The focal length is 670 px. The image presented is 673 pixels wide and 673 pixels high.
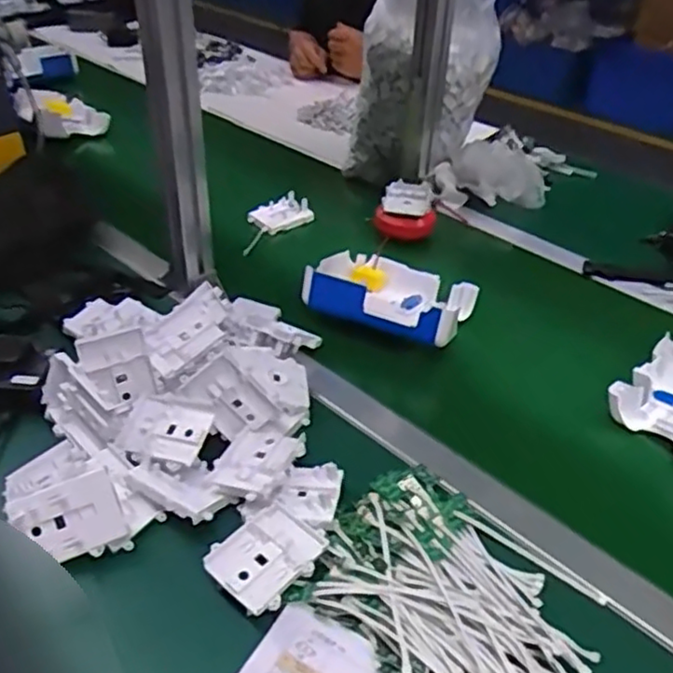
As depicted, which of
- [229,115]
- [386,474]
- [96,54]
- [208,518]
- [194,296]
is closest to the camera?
[208,518]

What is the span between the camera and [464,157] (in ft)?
3.550

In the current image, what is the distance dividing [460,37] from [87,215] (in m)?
0.576

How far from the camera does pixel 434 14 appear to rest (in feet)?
2.891

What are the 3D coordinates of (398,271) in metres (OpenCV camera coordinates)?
(0.079, -0.082, 0.855)

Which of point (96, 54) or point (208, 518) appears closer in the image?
point (208, 518)

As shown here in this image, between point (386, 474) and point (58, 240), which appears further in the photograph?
point (58, 240)

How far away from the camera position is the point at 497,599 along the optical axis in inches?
20.61

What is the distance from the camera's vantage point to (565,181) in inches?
44.05

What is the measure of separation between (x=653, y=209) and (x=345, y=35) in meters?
0.731

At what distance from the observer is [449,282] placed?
2.786ft

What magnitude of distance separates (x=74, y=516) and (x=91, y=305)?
283 mm

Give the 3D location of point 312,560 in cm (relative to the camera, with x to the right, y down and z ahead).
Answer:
(-1.9, 17.7, 53.3)

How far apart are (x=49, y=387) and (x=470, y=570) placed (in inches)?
15.94

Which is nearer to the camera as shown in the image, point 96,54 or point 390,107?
point 390,107

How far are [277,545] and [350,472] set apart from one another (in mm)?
106

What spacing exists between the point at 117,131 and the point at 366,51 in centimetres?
43.4

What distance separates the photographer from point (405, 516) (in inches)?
22.78

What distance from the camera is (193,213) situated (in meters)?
0.803

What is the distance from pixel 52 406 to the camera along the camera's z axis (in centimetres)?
62.8

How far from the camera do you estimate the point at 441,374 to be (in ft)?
2.603

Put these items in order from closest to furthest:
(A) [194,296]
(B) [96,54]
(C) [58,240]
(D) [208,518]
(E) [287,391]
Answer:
(D) [208,518] → (E) [287,391] → (A) [194,296] → (C) [58,240] → (B) [96,54]

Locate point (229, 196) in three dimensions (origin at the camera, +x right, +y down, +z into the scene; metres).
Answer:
(-0.159, -0.209, 1.005)
